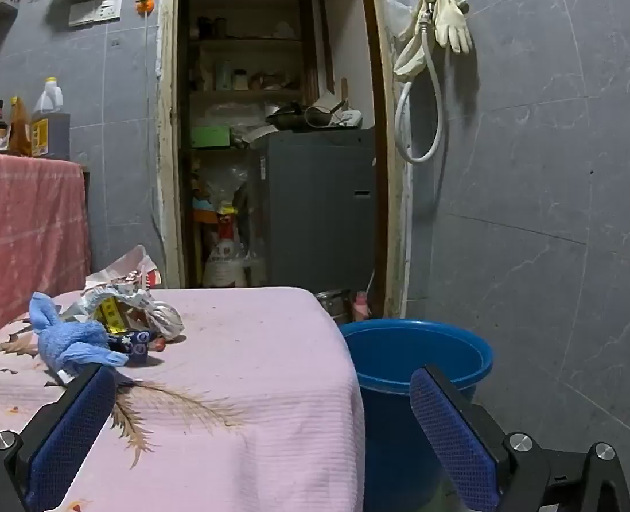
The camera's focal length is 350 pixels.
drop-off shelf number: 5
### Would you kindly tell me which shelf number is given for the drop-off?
The drop-off is shelf number 5.

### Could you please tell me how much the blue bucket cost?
I'm sorry, but the photo can't show what it cost.

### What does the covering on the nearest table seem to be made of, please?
It seems to be made of fabric.

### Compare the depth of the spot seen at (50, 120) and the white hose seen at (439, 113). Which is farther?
The white hose

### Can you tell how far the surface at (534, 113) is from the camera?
65.5 centimeters

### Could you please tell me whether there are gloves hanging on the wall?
Yes, there are.

